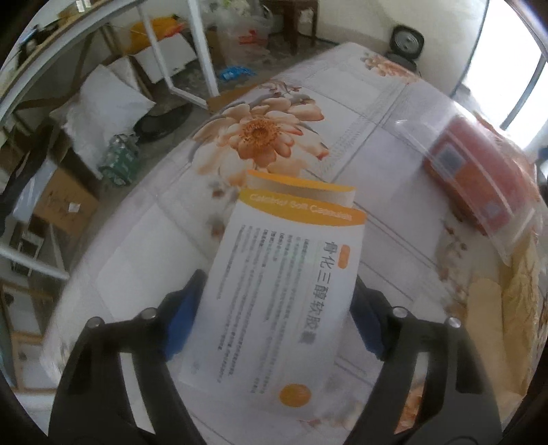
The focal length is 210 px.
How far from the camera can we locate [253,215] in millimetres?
105

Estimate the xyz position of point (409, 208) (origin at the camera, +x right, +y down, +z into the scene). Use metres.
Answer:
(0.115, -0.012, 0.153)

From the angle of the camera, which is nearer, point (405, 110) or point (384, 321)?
point (384, 321)

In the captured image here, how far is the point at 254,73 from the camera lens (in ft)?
3.638

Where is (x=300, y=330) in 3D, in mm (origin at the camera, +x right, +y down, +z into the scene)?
(11, 46, 81)

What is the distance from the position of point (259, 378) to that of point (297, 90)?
0.871 ft

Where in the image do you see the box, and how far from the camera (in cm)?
[284,294], 8.8 cm

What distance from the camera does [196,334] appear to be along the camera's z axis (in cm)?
8.1

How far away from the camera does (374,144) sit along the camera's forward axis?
18.0cm

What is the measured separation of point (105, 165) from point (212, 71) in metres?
0.583

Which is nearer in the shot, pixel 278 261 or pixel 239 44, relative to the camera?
pixel 278 261

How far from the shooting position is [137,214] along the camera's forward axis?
0.502ft

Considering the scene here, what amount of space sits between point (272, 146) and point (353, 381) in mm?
193

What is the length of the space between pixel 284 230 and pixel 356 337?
87 mm

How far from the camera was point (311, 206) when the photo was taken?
0.106 meters

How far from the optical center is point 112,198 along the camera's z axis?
0.753 meters

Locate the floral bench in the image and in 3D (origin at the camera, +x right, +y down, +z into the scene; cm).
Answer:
[360,113], at (9.4, -12.0, 19.8)

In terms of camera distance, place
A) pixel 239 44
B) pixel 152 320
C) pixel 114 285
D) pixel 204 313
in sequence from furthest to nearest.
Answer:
pixel 239 44 > pixel 114 285 > pixel 204 313 > pixel 152 320

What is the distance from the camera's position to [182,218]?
151 mm
